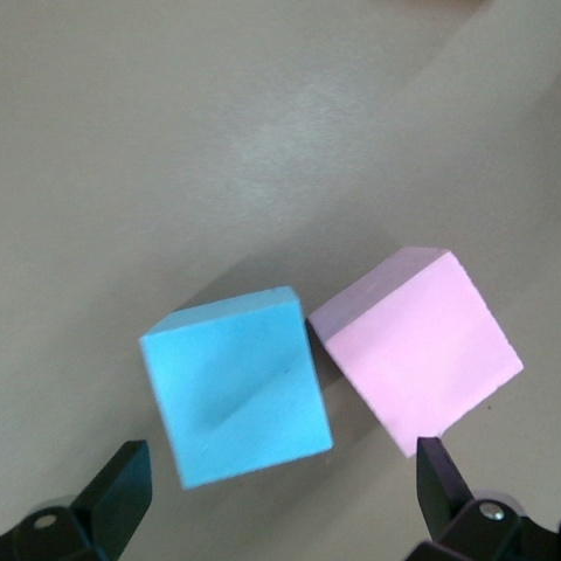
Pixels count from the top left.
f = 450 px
how much further does the gripper need to advance to be level with the pink foam cube at (420, 351)
(in centimetres) Leave out the unit.
1.2
How much lateral travel brings the tool tip in line with the pink foam cube at (420, 351) (centimetres)?
right 5.1
